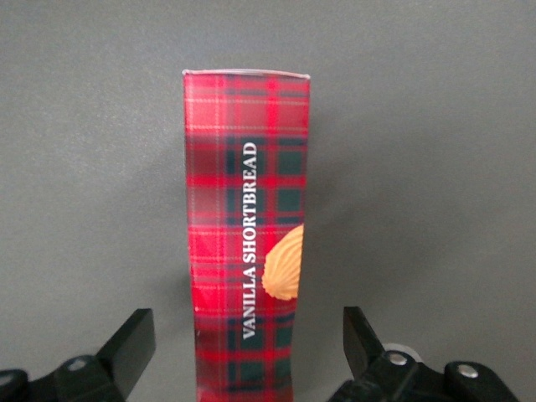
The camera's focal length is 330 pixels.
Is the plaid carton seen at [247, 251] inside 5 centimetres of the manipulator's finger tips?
No.

